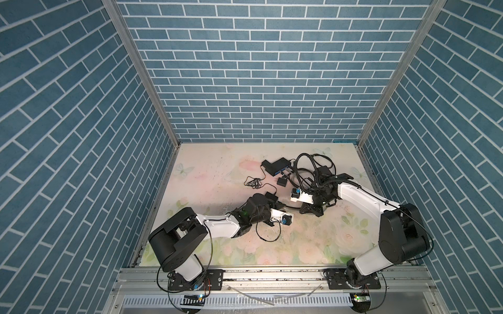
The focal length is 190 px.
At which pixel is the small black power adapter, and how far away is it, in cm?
(282, 181), 103.7 cm
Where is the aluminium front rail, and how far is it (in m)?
(284, 281), 0.765 m
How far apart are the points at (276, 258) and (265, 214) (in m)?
0.217
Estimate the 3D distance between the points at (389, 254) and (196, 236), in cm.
46.9
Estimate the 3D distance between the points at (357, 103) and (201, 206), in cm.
99.7
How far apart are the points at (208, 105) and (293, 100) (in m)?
0.465
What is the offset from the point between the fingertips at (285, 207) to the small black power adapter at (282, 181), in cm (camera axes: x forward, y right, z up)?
19.1, 0.7, 9.4
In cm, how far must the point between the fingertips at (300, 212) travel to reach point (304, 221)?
9.0
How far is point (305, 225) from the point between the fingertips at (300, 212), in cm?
9.5
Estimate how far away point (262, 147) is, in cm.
122.9
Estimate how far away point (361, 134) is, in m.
1.229
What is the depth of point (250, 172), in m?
1.096
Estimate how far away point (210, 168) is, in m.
1.117
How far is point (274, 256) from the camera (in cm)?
81.6
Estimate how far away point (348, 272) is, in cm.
67.6
